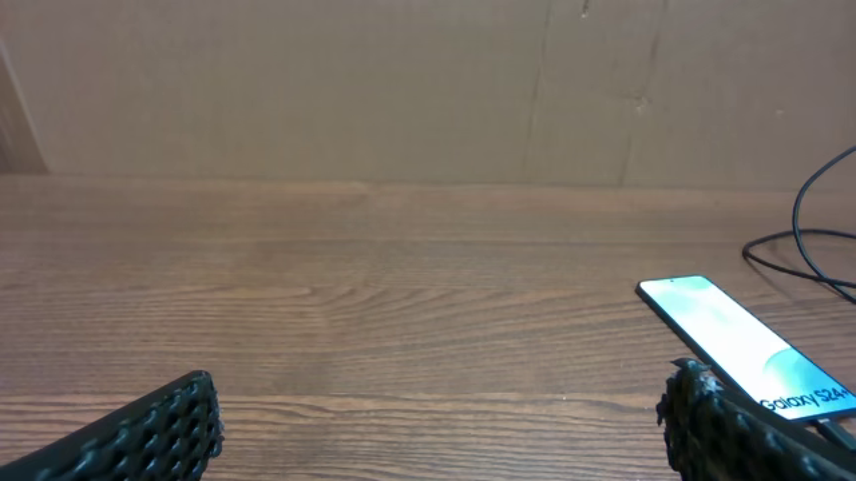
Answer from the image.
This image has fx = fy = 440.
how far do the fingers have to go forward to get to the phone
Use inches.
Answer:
7.3
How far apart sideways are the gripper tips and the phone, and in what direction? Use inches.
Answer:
right by 9.8
